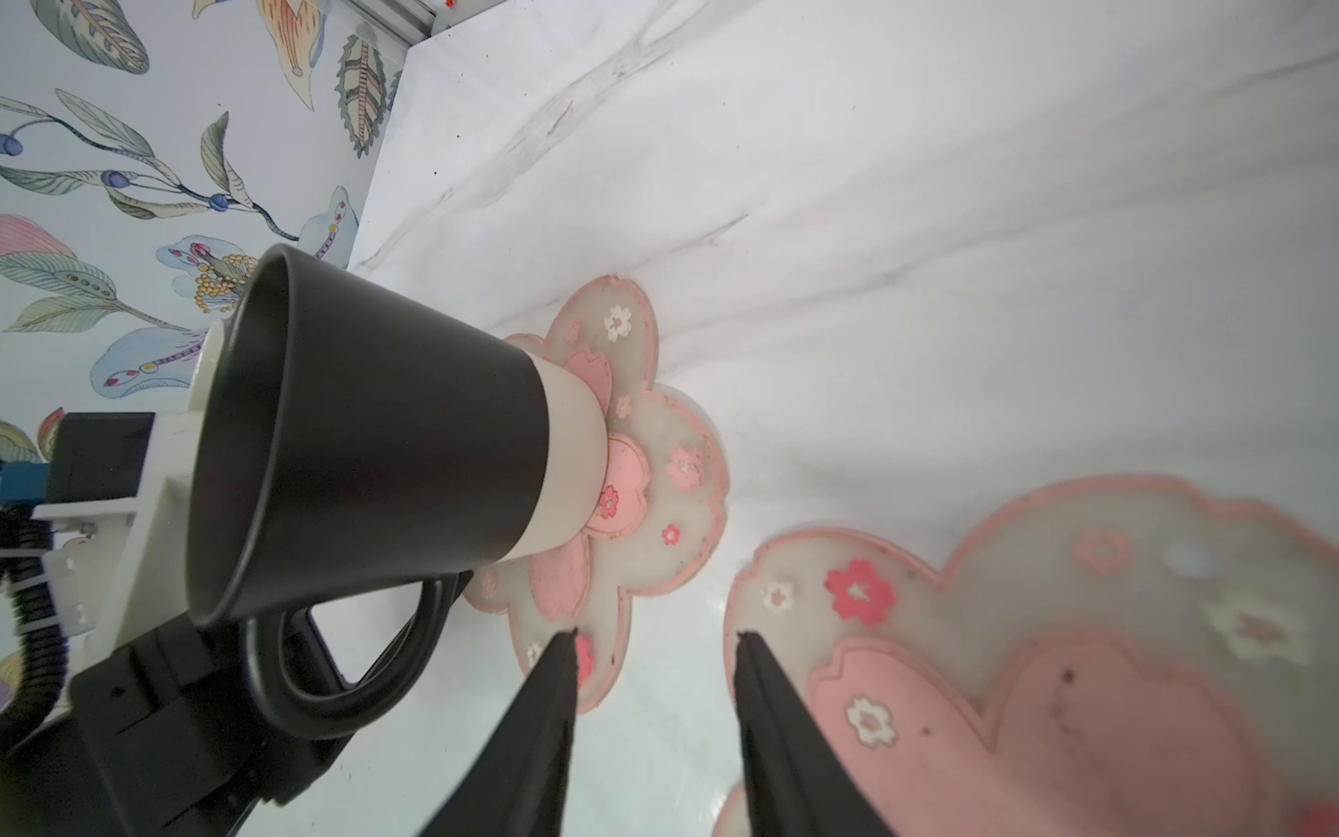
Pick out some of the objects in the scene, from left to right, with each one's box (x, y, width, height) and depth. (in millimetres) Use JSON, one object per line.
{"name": "black mug", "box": [186, 246, 421, 493], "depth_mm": 95}
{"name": "pink flower coaster", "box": [464, 276, 265, 436], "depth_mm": 153}
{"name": "pink flower coaster", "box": [724, 476, 615, 361], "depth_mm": 83}

